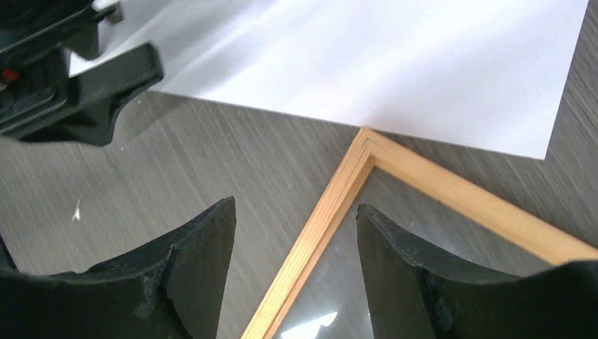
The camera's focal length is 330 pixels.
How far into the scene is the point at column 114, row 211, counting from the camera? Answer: It's 30 centimetres away.
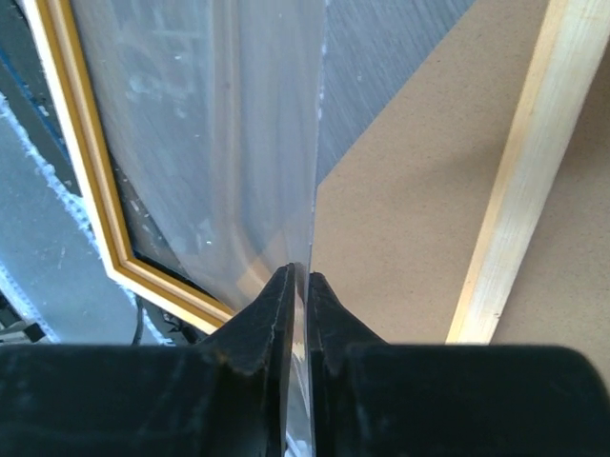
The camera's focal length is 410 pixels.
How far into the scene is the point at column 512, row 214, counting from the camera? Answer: It's 17 centimetres away.
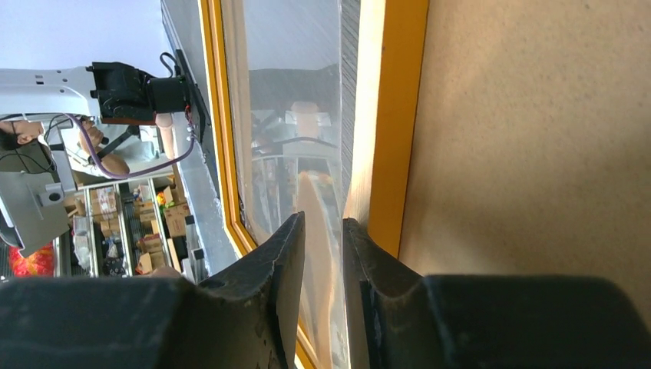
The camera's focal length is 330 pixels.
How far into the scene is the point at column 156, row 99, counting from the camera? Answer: It's 57 centimetres away.
